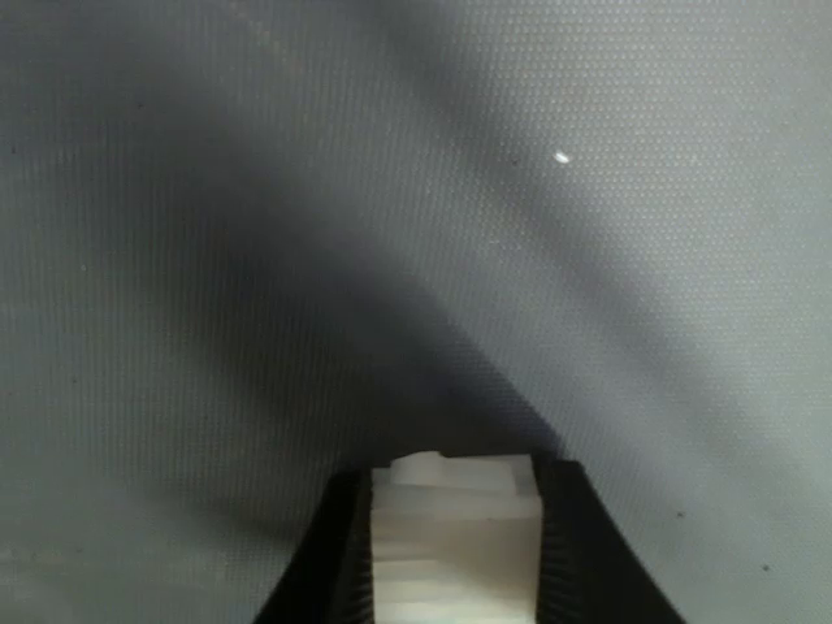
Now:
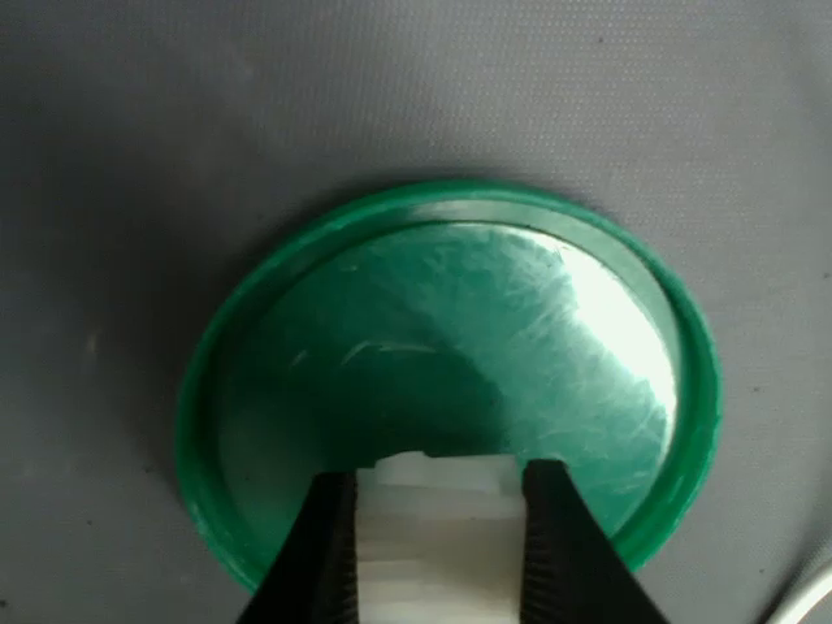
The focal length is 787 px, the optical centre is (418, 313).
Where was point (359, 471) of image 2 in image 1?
on the gripper
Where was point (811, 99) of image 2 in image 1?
out of view
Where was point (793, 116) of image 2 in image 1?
out of view
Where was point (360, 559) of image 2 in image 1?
on the gripper
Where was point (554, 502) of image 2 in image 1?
on the gripper
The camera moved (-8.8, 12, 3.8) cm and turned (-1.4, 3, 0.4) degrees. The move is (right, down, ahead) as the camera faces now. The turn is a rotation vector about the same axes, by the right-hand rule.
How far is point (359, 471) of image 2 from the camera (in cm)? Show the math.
In image 1: it moves with the camera, so can't triangulate
Depth ≈ 11.7 cm
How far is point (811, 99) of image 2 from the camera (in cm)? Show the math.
In image 1: out of view, so can't triangulate
Depth ≈ 10.9 cm
